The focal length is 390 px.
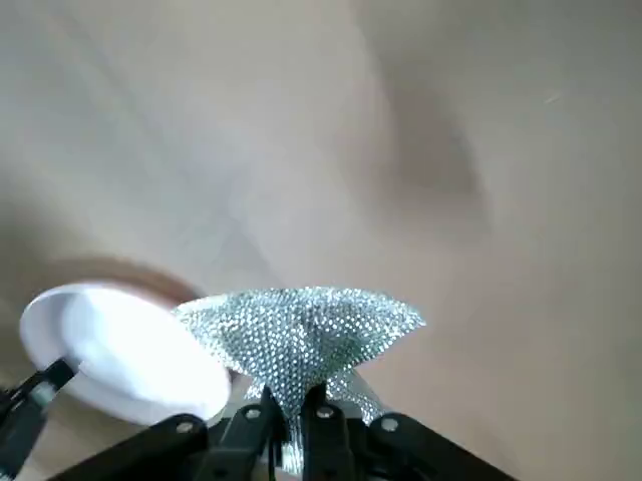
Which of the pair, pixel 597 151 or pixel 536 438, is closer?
pixel 597 151

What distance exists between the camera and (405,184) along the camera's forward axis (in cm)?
22.4

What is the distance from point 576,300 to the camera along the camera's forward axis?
0.25 metres

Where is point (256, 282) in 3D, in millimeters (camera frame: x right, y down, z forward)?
(-48, 29, 283)

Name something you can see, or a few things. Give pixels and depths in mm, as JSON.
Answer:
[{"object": "plate", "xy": [120, 360], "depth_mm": 365}, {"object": "sponge", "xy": [301, 336], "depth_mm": 121}]

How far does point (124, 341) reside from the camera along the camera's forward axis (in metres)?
0.35

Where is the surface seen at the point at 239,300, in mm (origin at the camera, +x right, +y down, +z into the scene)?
(-28, 20, 131)

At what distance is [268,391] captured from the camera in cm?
12.3

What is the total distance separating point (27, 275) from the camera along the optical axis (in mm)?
316

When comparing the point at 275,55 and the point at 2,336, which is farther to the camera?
the point at 2,336

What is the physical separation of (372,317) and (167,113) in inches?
6.68

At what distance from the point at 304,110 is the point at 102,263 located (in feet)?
0.66

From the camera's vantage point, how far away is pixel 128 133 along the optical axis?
23.0 centimetres

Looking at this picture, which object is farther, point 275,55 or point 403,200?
point 403,200

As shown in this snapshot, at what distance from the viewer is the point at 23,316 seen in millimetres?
343

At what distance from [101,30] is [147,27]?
26 mm

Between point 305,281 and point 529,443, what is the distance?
0.26m

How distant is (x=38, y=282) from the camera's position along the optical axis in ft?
1.05
